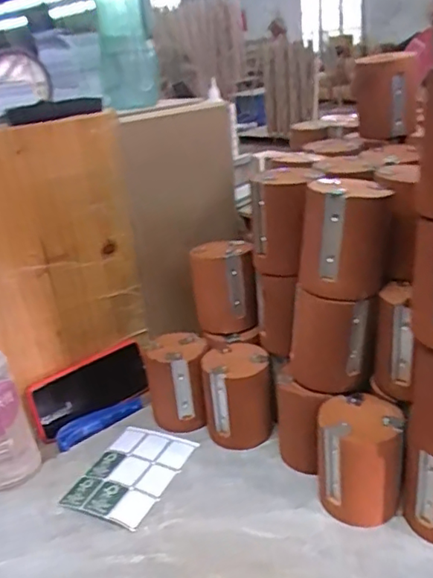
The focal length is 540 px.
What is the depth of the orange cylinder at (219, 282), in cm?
69.4
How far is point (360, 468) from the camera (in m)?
0.494
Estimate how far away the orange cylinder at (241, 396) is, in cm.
64.4
